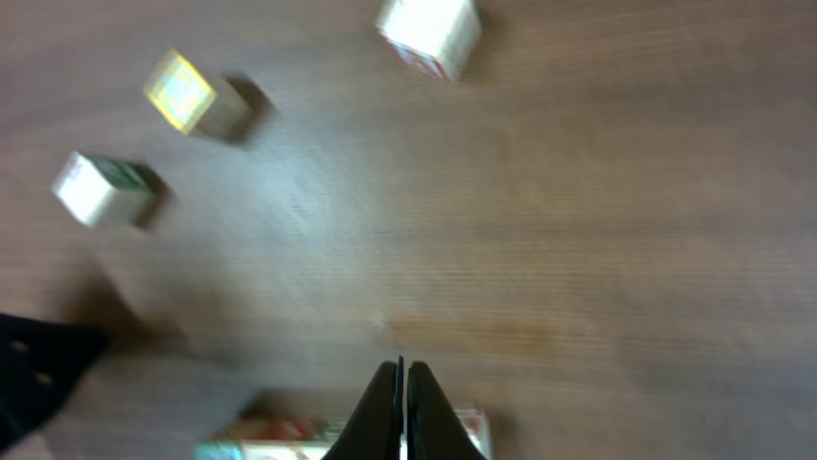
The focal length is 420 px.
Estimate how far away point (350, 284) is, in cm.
22.0
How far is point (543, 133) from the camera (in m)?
0.193
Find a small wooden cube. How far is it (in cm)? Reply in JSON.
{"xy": [202, 106], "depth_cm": 21.3}
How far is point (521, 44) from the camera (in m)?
0.196
